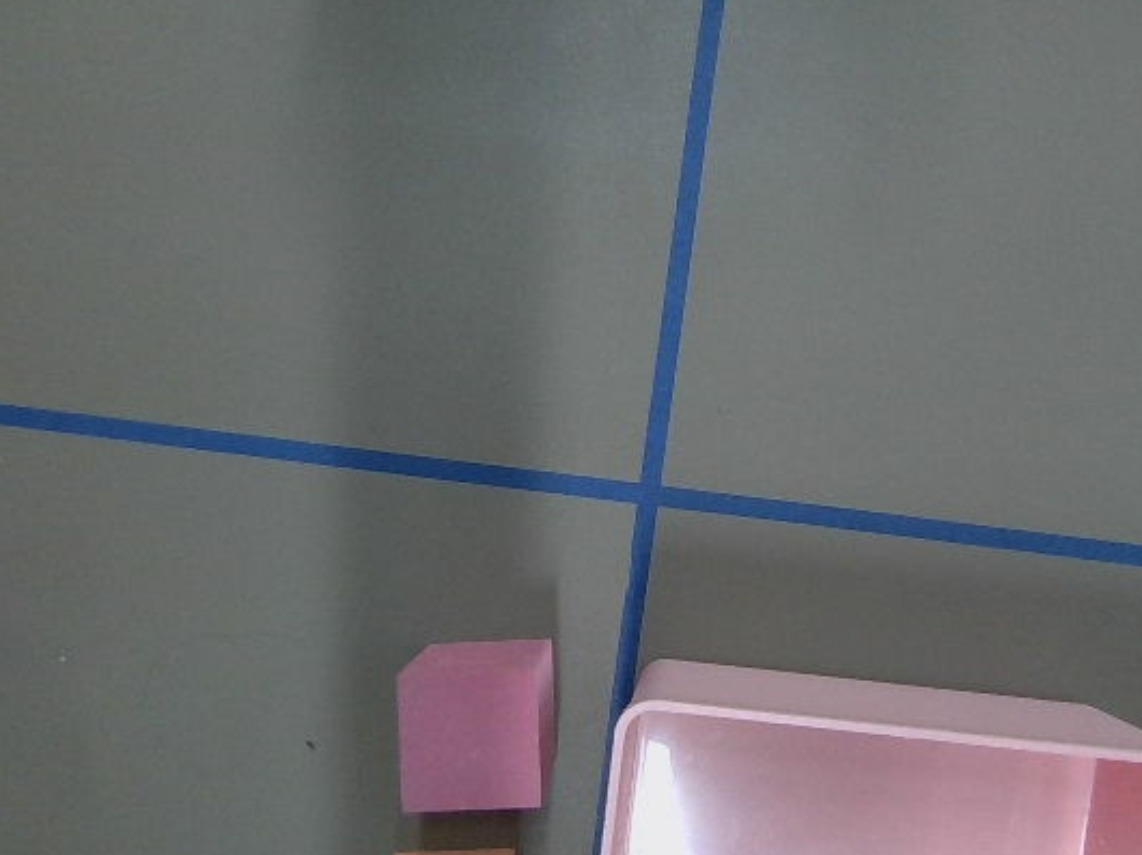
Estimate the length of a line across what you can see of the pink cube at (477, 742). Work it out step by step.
Real size ≈ 7.4 cm
Edge pixels: (474, 642), (479, 807)
Size in the image = √((479 - 474)² + (807 - 642)²) = 165 px
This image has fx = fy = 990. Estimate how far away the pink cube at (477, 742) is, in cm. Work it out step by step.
Depth = focal length × real size / size in the image = 990 × 7.4 / 165 = 44.4 cm
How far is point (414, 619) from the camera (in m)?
0.483
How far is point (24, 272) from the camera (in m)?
0.472
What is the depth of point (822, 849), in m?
0.487
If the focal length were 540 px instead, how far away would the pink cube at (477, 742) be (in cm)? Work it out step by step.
Depth = focal length × real size / size in the image = 540 × 7.4 / 165 = 24.2 cm
